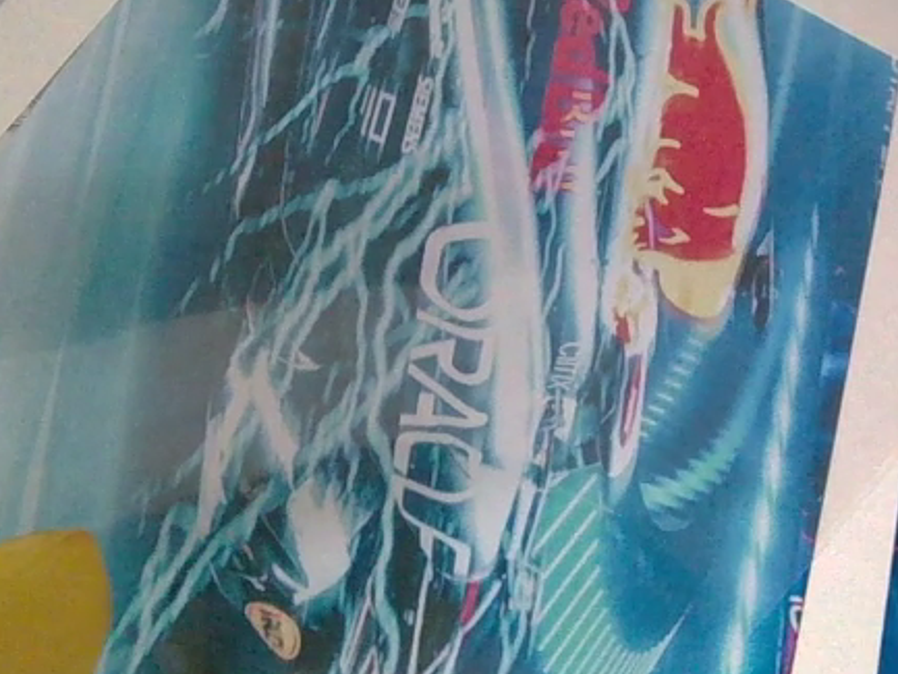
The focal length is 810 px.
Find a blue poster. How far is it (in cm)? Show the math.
Position in the image: (403, 285)
Edge pixels: (12, 130), (821, 497)
Size in pixels = sqrt((821 - 12)^2 + (497 - 130)^2) = 888 px
Physical size: about 25.1 cm
Distance from the camera = focal length * physical size / size in pixels = 810 * 25.1 / 888 = 22.9 cm
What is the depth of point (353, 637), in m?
0.190
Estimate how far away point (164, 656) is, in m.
0.178
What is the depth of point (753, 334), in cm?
25.4
